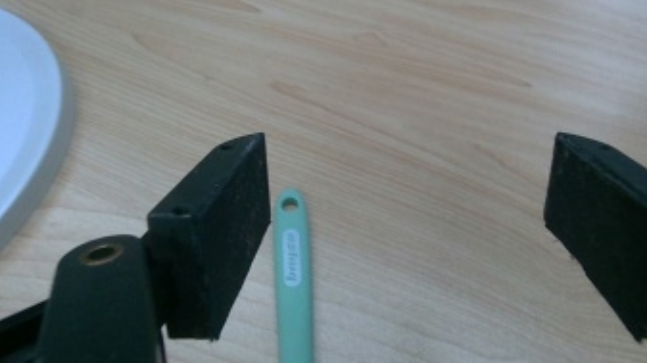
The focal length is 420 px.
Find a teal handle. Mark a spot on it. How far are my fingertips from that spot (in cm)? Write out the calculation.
Where the fingertips would meet: at (406, 156), depth ~ 11.2 cm
Teal handle: at (294, 260), depth ~ 17.2 cm
Ahead = object depth - fingertip depth = 17.2 - 11.2 = 6.0 cm
Right of the fingertips ~ -4.1 cm
Down from the fingertips ~ 4.6 cm
Distance = sqrt(ahead**2 + right**2 + down**2) = sqrt(6.0**2 + (-4.1)**2 + 4.6**2) = 8.6 cm
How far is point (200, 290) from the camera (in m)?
0.069
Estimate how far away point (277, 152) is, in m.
0.209
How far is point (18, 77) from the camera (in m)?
0.208
